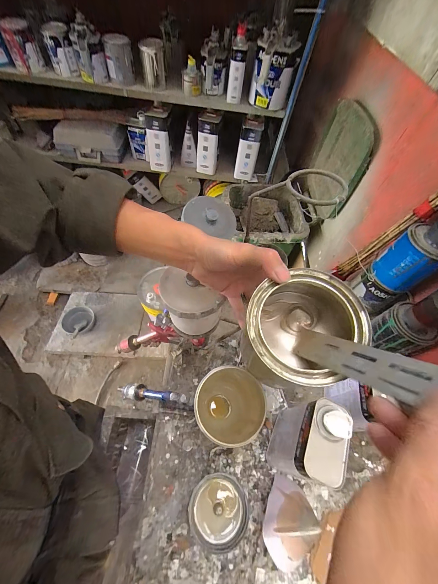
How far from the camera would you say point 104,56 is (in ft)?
3.30

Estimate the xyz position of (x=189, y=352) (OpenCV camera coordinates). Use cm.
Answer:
(-7.4, 15.3, 59.8)

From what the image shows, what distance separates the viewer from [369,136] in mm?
820

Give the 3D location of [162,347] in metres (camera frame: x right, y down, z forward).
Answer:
(-0.327, 0.320, 1.383)

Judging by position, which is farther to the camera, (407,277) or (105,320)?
(105,320)

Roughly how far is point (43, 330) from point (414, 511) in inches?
70.70

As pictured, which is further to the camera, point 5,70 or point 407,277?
point 5,70

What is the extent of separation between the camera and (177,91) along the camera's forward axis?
1020 mm

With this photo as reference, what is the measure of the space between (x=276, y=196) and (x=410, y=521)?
133.7 cm

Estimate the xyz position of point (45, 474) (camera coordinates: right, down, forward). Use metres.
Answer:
(-0.192, 0.202, 0.263)

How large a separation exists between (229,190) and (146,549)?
54.63 inches

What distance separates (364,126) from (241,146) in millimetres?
545

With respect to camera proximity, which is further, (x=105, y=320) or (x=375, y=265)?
(x=105, y=320)

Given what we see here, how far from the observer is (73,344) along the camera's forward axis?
1383mm

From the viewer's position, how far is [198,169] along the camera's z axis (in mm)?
1352

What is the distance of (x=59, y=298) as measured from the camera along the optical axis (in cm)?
162.7

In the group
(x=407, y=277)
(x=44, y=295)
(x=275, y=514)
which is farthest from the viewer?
(x=44, y=295)

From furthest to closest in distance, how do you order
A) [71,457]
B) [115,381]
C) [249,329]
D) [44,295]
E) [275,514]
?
[44,295] > [115,381] > [275,514] > [71,457] > [249,329]

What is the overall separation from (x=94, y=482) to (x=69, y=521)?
1.82 inches

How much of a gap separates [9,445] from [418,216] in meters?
0.76

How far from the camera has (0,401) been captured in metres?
0.20

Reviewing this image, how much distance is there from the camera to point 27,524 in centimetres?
22.8

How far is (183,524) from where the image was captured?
42.8 centimetres
